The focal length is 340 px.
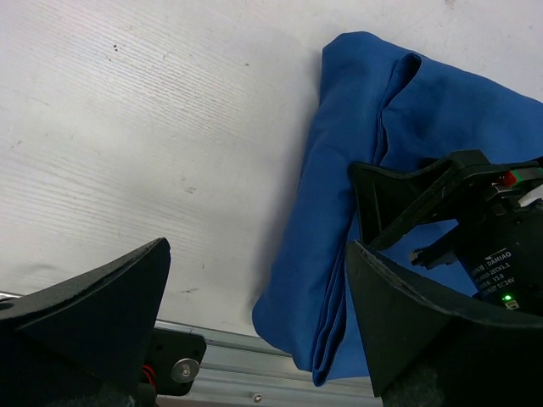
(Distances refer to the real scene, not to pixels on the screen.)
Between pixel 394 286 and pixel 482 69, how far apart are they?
43.2 cm

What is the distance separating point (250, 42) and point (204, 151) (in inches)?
4.26

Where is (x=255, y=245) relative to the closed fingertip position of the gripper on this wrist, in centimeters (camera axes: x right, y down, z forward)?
(-1.0, 2.3, 20.4)

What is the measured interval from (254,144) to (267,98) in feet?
0.149

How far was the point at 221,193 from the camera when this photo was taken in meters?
0.328

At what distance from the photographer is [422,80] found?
25.3 cm

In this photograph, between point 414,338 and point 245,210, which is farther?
point 245,210

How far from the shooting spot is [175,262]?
0.328 m

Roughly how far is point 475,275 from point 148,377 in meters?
0.318

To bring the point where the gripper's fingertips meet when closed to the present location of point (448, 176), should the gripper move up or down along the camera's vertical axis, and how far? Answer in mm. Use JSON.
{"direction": "up", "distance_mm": 33}

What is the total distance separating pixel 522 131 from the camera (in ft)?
1.031

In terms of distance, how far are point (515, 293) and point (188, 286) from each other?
0.887 ft

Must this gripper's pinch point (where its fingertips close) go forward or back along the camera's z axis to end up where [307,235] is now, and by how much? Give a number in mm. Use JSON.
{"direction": "forward", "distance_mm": 138}

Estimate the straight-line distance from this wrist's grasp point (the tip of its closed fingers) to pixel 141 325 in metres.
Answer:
0.057

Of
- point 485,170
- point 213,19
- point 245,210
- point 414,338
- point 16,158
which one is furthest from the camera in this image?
point 245,210

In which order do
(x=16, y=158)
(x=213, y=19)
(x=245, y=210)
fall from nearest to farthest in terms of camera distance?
(x=16, y=158)
(x=213, y=19)
(x=245, y=210)

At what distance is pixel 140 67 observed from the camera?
27.9 cm

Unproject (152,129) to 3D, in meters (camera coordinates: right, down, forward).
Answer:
(-0.104, -0.069, 0.293)

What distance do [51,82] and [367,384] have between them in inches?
20.06

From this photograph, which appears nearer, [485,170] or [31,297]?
[31,297]

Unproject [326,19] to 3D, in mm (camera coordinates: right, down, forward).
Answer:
(55, -184, 324)

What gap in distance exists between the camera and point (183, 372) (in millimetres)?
359

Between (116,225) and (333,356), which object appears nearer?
(333,356)

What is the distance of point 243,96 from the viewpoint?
0.314 metres

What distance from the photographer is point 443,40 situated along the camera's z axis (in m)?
0.377

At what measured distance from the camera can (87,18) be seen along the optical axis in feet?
0.849

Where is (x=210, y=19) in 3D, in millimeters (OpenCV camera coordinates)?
(-52, -164, 289)
